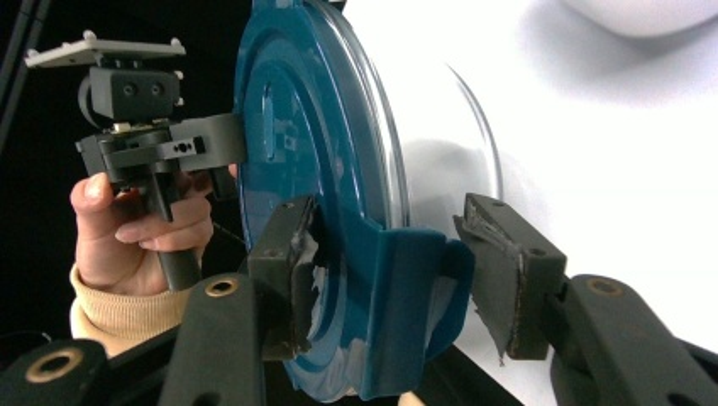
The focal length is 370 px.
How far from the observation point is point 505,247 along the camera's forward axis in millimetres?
74

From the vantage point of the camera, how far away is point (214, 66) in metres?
0.986

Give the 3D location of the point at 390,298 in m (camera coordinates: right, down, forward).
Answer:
(0.007, 0.020, 0.077)

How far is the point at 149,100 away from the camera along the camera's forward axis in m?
0.236

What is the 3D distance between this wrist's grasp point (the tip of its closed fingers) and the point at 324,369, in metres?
0.049

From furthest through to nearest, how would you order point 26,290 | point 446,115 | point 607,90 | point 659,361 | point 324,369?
point 26,290 → point 446,115 → point 607,90 → point 324,369 → point 659,361

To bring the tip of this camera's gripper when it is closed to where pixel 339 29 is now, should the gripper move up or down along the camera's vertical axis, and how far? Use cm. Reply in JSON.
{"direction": "up", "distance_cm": 5.2}

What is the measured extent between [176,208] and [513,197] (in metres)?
0.198

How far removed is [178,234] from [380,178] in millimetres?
198

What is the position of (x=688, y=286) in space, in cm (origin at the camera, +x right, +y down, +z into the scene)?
(9.5, 2.4, 10.6)

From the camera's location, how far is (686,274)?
107 mm

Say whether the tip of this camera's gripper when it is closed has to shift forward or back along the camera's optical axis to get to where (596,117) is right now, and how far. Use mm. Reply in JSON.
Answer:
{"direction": "forward", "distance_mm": 28}

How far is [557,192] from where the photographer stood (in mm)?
144

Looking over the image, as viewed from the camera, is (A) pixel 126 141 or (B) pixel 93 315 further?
(B) pixel 93 315

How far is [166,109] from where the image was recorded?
0.246 meters

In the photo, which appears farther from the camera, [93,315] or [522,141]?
[93,315]

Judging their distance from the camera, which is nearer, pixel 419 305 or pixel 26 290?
pixel 419 305

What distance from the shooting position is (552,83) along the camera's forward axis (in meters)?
0.160

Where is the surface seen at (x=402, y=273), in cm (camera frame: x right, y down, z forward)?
(0.9, 1.5, 7.6)

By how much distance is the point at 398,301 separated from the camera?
77mm

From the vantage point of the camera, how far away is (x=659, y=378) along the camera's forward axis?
46mm

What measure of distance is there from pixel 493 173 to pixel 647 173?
0.059 meters

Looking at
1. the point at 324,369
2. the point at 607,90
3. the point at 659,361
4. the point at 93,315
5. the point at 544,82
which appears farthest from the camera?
the point at 93,315

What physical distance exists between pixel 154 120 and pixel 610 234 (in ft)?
0.843

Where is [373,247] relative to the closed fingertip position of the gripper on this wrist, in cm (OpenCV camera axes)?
(-0.6, 0.3, -3.6)

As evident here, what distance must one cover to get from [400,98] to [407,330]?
0.636 ft

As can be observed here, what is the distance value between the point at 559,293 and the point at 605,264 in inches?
2.83
